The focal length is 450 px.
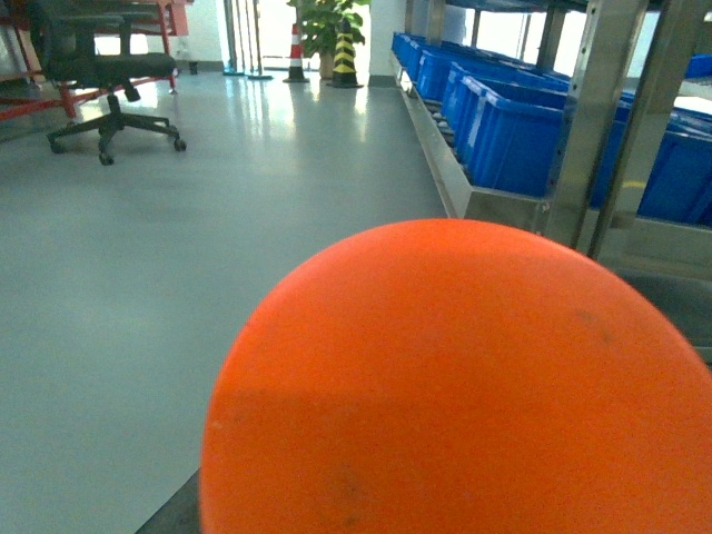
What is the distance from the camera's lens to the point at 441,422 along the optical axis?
0.063 m

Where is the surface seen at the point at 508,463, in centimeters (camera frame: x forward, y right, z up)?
(6.1, 2.0, -2.5)

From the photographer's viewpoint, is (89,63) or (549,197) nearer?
(549,197)

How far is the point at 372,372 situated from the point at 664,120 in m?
0.737

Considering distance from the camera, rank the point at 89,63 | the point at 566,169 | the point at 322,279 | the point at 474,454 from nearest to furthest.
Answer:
1. the point at 474,454
2. the point at 322,279
3. the point at 566,169
4. the point at 89,63

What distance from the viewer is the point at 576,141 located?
2.293 feet

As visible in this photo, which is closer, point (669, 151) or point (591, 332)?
point (591, 332)

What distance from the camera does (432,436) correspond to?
63mm

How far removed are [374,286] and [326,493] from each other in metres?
0.034

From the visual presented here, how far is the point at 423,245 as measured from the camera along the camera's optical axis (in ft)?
0.282

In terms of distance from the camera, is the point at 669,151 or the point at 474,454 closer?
the point at 474,454

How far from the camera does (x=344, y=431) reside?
6.4cm

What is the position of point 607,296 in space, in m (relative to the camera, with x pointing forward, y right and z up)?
(0.079, 0.043, -0.003)

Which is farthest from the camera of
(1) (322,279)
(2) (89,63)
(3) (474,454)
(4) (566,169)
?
(2) (89,63)

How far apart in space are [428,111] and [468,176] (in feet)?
2.015

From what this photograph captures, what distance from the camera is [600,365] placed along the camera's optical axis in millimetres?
69

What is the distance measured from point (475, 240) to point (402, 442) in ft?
0.139

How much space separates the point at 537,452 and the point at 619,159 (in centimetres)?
75.1

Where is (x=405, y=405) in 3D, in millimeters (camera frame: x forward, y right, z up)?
(65, 6, -18)

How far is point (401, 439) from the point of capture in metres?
0.063

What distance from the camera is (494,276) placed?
0.260 ft

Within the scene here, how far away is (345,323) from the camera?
7.4 cm

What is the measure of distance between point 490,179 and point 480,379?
839mm
